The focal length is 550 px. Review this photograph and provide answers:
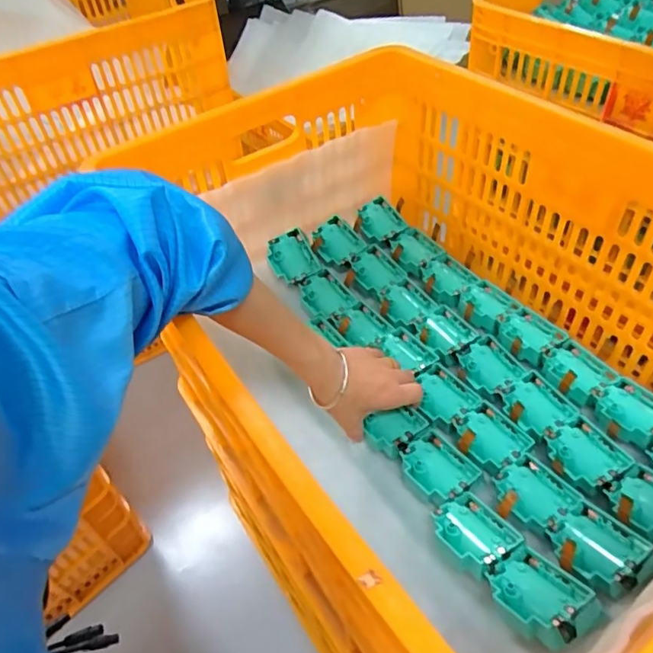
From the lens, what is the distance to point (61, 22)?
115.2 centimetres

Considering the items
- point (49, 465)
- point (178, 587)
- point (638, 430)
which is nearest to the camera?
point (49, 465)

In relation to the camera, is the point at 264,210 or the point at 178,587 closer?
the point at 264,210

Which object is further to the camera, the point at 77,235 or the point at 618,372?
the point at 618,372

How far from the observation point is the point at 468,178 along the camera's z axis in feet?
2.429

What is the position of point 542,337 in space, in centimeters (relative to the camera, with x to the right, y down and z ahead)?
(27.6, 1.3, 70.9)

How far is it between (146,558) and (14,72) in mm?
930

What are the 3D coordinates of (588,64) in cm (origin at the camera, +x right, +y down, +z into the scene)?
(36.2, -36.3, 75.6)

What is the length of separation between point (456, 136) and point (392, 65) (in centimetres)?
12.8

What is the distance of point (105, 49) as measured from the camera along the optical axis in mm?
896

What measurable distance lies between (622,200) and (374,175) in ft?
1.204

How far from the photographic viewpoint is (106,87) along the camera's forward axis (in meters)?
0.955

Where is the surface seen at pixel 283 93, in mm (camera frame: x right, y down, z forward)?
(-54, -295, 684)

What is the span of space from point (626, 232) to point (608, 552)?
327mm

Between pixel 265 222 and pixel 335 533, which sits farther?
pixel 265 222

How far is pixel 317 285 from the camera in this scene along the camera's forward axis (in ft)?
2.623

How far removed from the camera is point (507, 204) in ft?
2.355

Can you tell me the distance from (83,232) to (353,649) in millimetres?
531

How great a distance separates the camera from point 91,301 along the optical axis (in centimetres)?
30.6

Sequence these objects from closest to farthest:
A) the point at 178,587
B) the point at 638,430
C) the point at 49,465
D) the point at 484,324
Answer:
the point at 49,465 → the point at 638,430 → the point at 484,324 → the point at 178,587

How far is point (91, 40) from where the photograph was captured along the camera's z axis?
879 millimetres

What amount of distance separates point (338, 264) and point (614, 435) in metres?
0.424

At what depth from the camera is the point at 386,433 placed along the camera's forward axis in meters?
0.632
